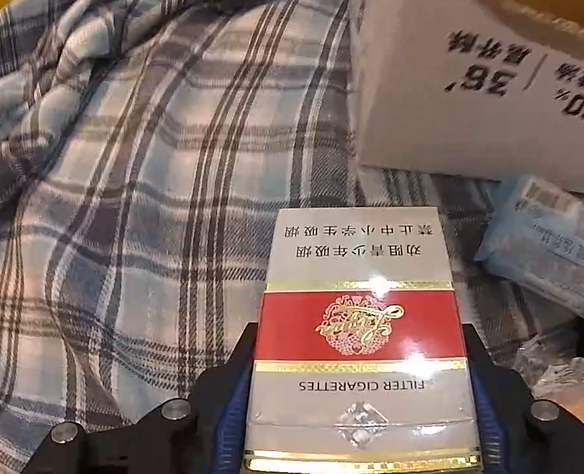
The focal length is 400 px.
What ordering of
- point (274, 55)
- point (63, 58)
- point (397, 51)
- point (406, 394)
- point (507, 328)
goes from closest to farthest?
1. point (406, 394)
2. point (397, 51)
3. point (507, 328)
4. point (63, 58)
5. point (274, 55)

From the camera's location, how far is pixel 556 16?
0.198m

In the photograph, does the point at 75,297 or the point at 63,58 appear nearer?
the point at 75,297

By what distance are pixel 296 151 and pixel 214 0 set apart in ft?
0.423

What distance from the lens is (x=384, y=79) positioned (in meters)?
0.129

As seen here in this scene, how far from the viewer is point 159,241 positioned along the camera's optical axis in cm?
15.5

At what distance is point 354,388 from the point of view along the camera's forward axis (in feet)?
0.299

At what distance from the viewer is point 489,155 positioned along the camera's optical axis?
0.157 m

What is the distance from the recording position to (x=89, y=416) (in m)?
0.124

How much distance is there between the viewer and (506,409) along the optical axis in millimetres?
72

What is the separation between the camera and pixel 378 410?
0.284 ft

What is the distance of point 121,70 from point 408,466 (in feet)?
0.750

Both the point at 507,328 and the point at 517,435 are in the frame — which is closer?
the point at 517,435

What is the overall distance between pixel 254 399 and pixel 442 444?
0.150 ft

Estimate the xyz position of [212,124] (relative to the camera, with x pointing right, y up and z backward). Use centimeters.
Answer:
(-3.9, 5.4, -18.7)

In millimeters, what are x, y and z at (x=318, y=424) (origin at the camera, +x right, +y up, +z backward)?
(5, -44, -87)

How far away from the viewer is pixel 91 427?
12.2 centimetres

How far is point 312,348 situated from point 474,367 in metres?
0.041

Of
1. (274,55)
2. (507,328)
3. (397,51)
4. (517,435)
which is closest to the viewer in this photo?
(517,435)

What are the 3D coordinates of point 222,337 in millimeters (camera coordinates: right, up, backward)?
(-26, -36, -141)

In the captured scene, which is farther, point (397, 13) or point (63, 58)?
point (63, 58)

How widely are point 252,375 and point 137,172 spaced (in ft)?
0.360
